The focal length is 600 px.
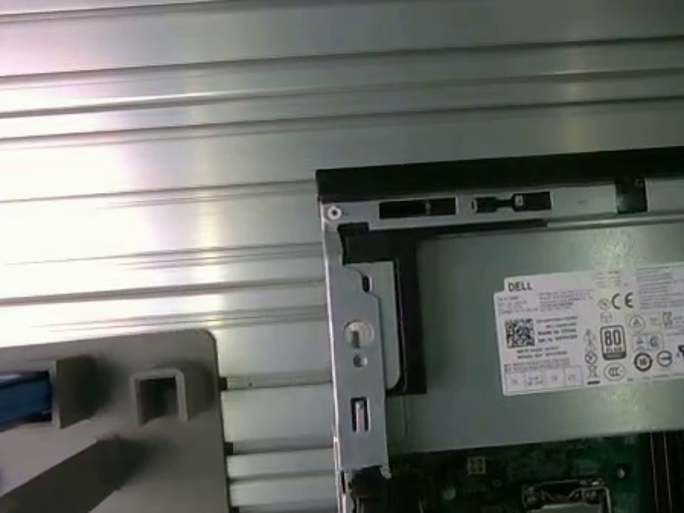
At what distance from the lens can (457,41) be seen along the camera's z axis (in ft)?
1.273

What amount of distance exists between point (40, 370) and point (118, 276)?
7.5cm

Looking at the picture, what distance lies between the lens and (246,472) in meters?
0.366

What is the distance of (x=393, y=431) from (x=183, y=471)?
0.199 m

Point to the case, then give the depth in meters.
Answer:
(363, 343), 0.202 meters

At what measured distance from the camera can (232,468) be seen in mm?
366

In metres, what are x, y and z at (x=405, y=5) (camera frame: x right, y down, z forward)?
(0.041, -0.161, 0.390)

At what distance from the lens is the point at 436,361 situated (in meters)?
0.215

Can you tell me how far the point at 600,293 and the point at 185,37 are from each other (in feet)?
0.984

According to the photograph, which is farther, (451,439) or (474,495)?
(474,495)

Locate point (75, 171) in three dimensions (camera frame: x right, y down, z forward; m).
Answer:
(-0.168, -0.054, 0.380)

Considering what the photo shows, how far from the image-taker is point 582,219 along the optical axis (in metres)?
0.216

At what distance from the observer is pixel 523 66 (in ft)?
1.270

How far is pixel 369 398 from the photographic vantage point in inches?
7.86

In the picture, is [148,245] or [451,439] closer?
[451,439]

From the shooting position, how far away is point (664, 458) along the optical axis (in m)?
0.350

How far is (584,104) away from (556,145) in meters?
0.033
